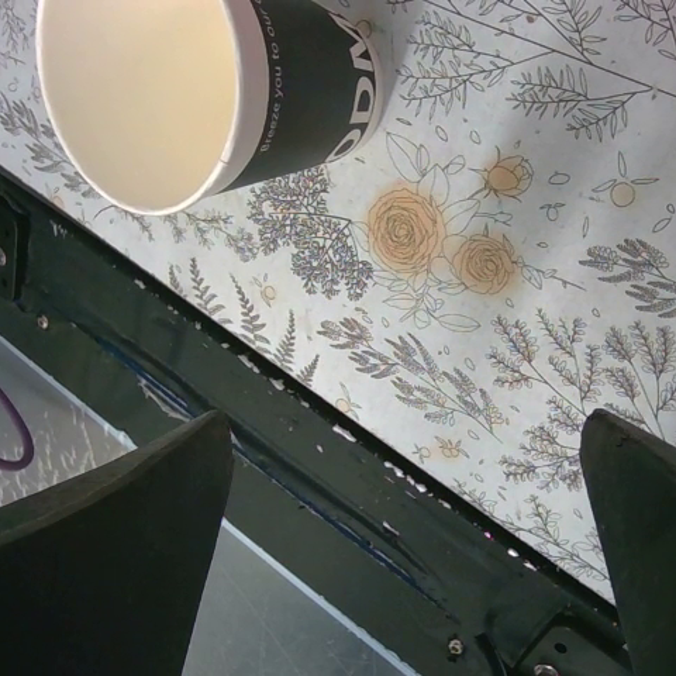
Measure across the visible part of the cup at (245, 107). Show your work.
Actual size: about 12.7 cm
Opposite edges: (47, 107), (382, 107)
Size in pixels = 382 - 47 = 335 px
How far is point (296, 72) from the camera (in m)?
0.194
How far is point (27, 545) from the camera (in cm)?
7.1
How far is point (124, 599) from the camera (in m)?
0.093
